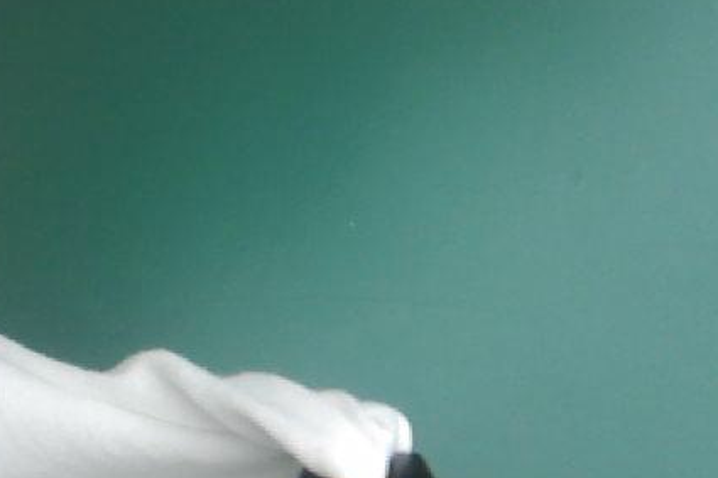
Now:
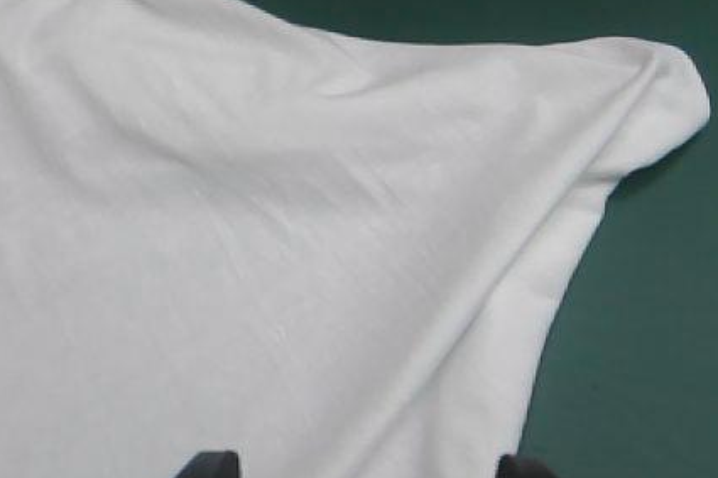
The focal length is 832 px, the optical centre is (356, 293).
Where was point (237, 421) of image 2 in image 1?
out of view
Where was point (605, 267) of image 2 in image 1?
out of view
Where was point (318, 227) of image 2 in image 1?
out of view
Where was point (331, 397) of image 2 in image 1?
out of view
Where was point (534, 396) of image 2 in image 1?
out of view
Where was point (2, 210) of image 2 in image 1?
out of view
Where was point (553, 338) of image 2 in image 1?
out of view
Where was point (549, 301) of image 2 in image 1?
out of view
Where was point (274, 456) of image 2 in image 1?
out of view
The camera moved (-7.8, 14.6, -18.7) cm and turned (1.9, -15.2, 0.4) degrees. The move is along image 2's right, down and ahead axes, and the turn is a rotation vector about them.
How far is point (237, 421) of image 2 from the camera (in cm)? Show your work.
Same point in image 1: out of view, so can't triangulate
Depth ≈ 37.9 cm
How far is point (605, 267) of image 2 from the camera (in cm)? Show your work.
Same point in image 1: out of view, so can't triangulate
Depth ≈ 38.1 cm
